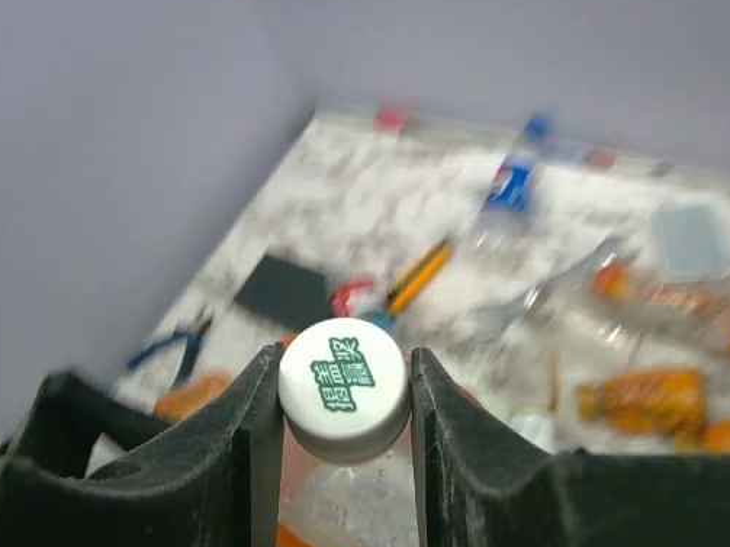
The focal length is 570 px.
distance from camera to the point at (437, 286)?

74.2 cm

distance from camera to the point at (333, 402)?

12.1 cm

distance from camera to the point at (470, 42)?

74.0 cm

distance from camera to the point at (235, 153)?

95.8 cm

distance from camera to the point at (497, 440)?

8.4 cm

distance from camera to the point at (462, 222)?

78.6 cm

